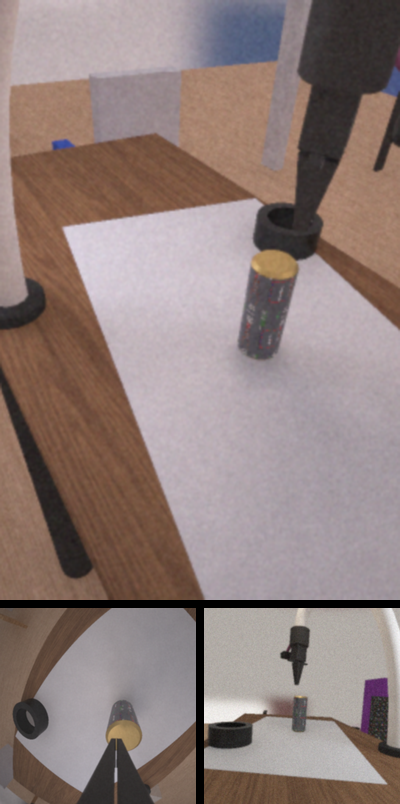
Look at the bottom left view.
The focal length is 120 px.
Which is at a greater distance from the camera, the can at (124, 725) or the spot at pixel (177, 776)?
the spot at pixel (177, 776)

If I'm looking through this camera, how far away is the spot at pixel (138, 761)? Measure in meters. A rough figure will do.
about 0.32 meters

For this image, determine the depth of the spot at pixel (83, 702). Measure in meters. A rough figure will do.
about 0.30 meters

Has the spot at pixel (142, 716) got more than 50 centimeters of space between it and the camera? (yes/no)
no

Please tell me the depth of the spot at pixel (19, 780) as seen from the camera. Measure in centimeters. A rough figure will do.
about 51 centimeters

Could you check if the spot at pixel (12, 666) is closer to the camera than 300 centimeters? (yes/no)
yes

